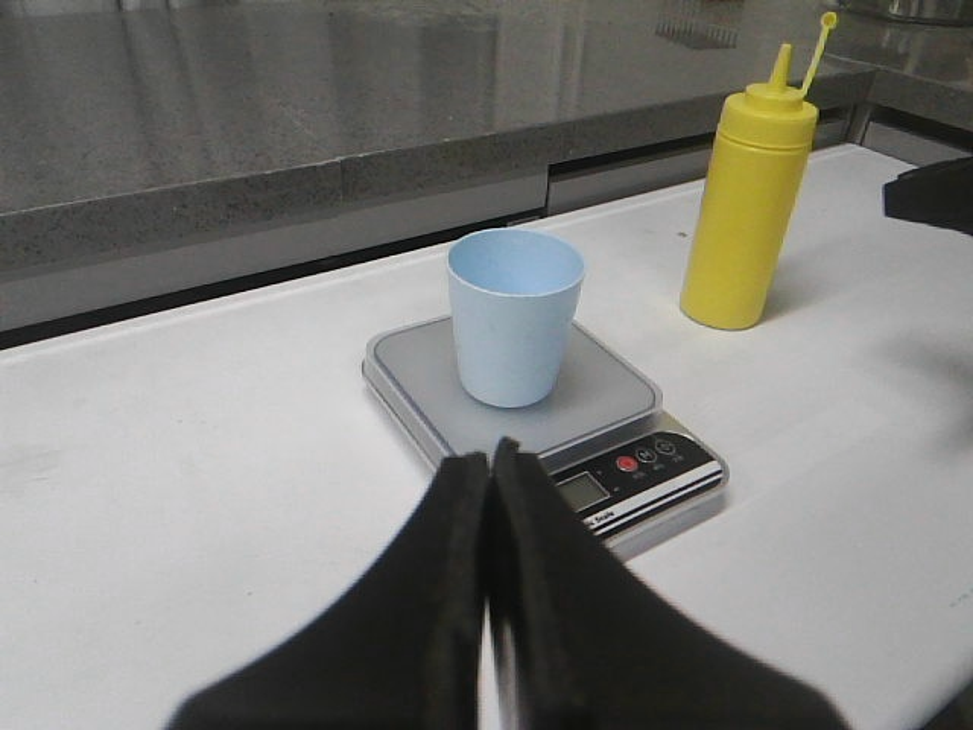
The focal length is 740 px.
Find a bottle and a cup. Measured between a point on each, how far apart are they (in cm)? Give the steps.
Bottle: at (765, 130), depth ~ 47.9 cm
Cup: at (514, 277), depth ~ 44.5 cm
Gap in the image plane ~ 18.8 cm
Depth gap = 47.9 - 44.5 = 3.4 cm
Straight-line distance = sqrt(gap in the image plane**2 + depth gap**2) = sqrt(18.8**2 + 3.4**2) = 19.1 cm
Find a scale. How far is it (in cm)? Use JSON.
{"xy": [627, 464], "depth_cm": 41.6}
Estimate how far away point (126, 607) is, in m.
0.35
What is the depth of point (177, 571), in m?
0.37
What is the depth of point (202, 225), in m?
0.55
